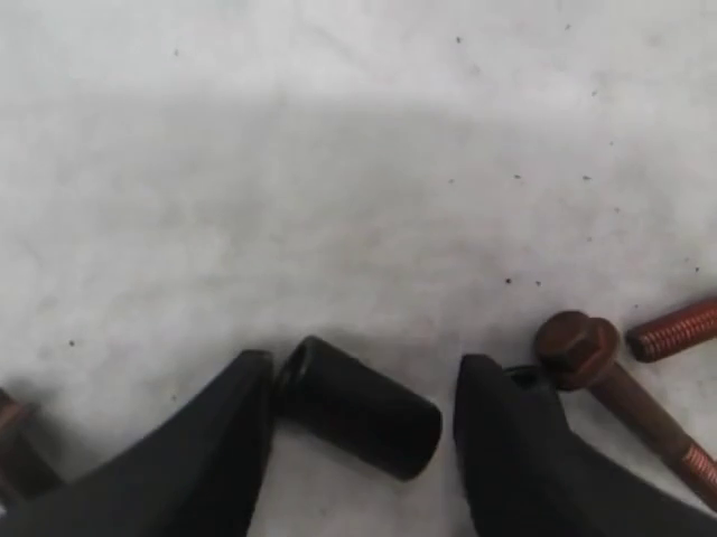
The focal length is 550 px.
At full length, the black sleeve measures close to 4cm.
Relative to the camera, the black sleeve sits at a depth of 11cm.
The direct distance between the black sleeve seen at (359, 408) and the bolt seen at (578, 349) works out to 5cm.
